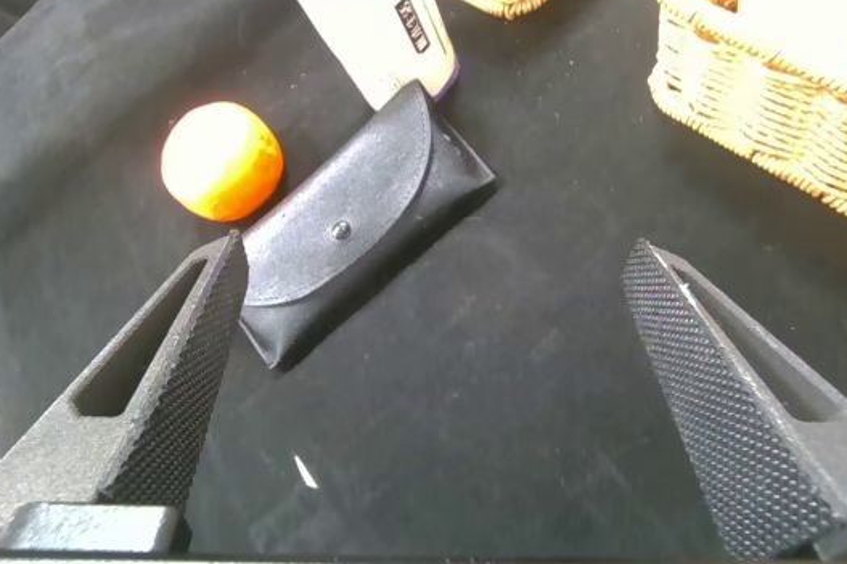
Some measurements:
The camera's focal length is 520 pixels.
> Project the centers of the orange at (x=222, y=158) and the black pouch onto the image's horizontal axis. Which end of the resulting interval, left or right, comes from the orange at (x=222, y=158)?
left
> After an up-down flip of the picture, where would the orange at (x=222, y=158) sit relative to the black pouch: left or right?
left
